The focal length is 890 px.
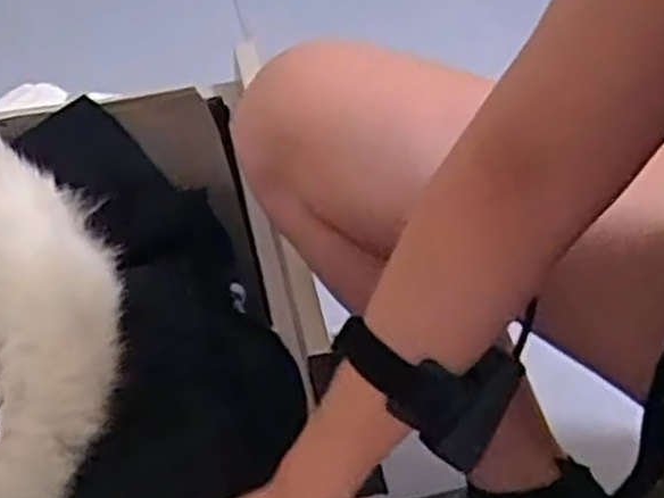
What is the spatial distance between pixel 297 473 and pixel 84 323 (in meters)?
0.197

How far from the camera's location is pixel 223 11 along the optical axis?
1.610m

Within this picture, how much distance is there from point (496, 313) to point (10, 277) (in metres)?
0.334

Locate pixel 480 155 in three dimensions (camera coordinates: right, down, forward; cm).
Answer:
(7.0, -4.5, 43.2)

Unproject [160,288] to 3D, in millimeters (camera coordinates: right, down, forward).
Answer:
(-132, 30, 677)

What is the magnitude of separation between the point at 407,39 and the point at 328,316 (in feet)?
3.539

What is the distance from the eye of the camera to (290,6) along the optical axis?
1640 millimetres

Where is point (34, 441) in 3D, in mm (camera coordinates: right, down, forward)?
(-182, 119, 533)

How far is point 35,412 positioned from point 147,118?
348 mm

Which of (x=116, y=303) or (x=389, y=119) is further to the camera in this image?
(x=116, y=303)

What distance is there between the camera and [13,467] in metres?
0.529

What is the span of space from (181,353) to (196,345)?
13 millimetres

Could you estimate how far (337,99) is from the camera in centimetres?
57.0

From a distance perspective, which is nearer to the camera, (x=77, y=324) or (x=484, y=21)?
(x=77, y=324)

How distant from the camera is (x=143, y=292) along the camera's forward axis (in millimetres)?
673

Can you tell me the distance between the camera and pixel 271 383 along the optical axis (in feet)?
2.192

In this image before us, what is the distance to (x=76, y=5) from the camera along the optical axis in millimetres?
1366

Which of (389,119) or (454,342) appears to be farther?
(389,119)

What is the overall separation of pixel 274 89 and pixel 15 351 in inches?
9.26

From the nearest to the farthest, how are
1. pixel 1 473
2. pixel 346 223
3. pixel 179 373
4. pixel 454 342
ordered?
1. pixel 454 342
2. pixel 1 473
3. pixel 346 223
4. pixel 179 373

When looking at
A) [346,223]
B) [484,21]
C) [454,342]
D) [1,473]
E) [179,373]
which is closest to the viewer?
[454,342]

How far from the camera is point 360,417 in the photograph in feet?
1.601

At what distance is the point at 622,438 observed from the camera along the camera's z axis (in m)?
0.882
